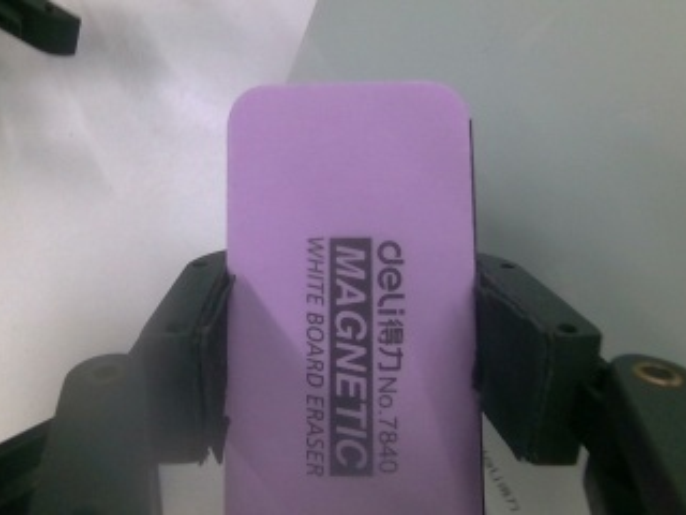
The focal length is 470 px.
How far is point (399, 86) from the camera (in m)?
0.086
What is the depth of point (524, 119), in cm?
13.0
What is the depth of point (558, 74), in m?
0.120
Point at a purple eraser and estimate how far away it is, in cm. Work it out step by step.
Pixel: (354, 413)
Endpoints: (232, 299), (472, 299)
Apparent size = 472 − 232 = 240 px
True size ≈ 4.2 cm
Distance from the camera = focal length × true size / apparent size = 470 × 4.2 / 240 = 8.2 cm
